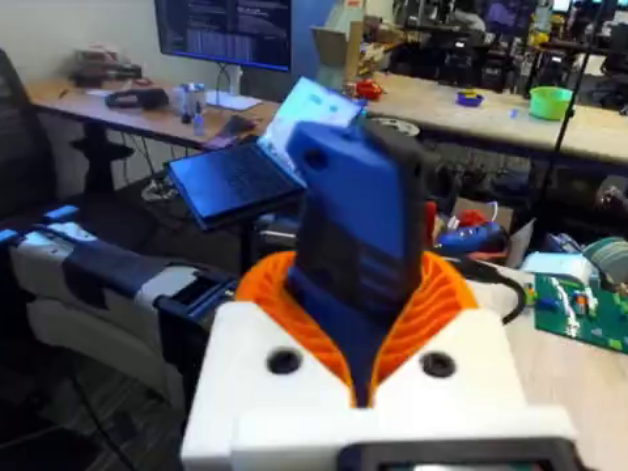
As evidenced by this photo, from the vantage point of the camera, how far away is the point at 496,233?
3.729 ft

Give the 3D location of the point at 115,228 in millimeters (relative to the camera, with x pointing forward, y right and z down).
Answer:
(1771, -709, -27)

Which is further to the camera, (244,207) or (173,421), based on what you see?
(173,421)

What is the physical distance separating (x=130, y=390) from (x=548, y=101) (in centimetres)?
247.3

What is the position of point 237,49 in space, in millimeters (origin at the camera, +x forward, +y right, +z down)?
(1962, -309, -761)

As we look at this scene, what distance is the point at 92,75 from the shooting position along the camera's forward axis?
225.4 cm

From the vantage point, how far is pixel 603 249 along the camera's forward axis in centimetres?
105.1

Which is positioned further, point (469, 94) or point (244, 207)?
point (469, 94)

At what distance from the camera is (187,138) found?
65.12 inches

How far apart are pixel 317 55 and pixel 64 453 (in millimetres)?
1998

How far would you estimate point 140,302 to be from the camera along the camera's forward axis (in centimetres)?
40.5

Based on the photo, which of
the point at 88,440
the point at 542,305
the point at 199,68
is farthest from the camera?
the point at 199,68

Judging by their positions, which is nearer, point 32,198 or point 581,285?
point 581,285

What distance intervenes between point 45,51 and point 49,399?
1.525 metres

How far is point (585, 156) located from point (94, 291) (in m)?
2.292

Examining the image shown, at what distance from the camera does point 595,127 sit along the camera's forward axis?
8.169 ft

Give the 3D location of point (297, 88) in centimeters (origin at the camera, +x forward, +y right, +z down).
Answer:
(125.3, -4.2, -38.6)

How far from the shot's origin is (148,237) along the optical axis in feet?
5.744

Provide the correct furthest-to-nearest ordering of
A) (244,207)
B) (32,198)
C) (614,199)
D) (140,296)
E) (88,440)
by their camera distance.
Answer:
(614,199) > (32,198) > (88,440) > (244,207) > (140,296)

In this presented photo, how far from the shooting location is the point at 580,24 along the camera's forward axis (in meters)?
5.147

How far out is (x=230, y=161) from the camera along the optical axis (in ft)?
3.948

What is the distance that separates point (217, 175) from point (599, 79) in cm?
610.6

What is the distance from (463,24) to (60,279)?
406.1cm
